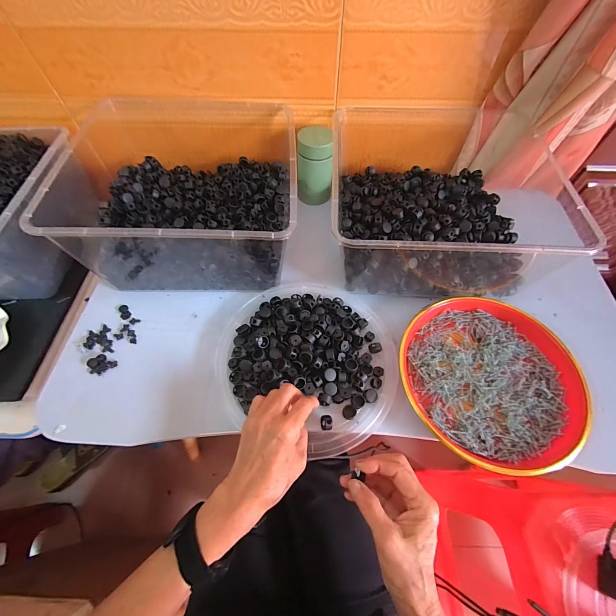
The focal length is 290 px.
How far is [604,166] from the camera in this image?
2.404 feet

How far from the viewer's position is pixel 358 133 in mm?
507

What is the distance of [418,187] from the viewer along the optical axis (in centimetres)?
48.9

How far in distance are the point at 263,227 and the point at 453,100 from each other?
36.5 centimetres

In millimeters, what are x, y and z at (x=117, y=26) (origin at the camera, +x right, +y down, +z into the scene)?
(-261, -385, 396)

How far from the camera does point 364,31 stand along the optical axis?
39.2cm

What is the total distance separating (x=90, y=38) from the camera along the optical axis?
1.334ft

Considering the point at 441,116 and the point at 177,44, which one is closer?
the point at 177,44

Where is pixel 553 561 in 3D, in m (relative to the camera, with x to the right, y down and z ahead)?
(0.407, 0.421, 0.480)

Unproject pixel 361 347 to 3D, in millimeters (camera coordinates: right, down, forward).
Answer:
(75, 56, 406)

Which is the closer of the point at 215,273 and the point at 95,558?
the point at 215,273

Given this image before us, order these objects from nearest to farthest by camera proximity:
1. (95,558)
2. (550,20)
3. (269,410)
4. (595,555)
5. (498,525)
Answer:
1. (269,410)
2. (550,20)
3. (595,555)
4. (498,525)
5. (95,558)

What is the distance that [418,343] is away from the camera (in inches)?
15.90

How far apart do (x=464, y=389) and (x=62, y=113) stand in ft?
2.505

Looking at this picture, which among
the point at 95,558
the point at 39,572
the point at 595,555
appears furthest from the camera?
the point at 95,558

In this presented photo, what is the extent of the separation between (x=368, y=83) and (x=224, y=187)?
279 mm

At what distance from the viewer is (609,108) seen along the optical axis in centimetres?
41.0

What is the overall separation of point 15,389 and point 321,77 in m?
0.636

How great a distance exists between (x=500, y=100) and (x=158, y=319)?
0.608 metres

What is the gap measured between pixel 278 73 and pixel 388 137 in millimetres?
209

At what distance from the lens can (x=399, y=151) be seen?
536 mm

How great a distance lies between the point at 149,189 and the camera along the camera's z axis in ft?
1.543

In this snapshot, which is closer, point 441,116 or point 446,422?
point 446,422
